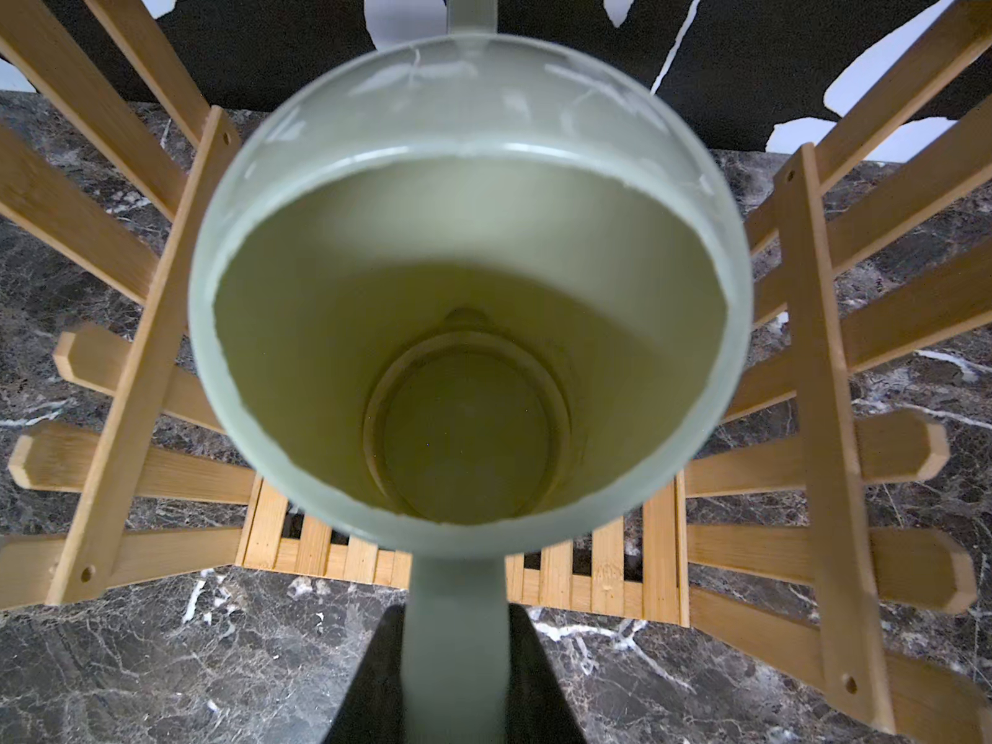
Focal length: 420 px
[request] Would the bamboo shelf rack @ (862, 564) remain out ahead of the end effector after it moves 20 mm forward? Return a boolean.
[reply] true
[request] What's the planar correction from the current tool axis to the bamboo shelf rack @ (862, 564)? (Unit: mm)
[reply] Move 139 mm right and 26 mm down.
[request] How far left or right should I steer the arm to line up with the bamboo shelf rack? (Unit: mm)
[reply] About 139 mm right, I think.
